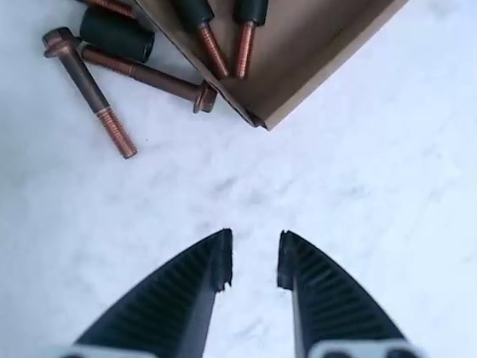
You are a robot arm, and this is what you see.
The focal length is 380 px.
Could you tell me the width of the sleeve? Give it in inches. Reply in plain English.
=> The estimated width of the sleeve is 0.8 inches.
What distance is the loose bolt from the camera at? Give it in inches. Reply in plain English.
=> By my estimate, the loose bolt is 8.3 inches from the camera.
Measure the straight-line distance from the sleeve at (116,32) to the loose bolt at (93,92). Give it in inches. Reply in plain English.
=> In the real scene, the sleeve and the loose bolt are separated by 1.4 inches, point to point.
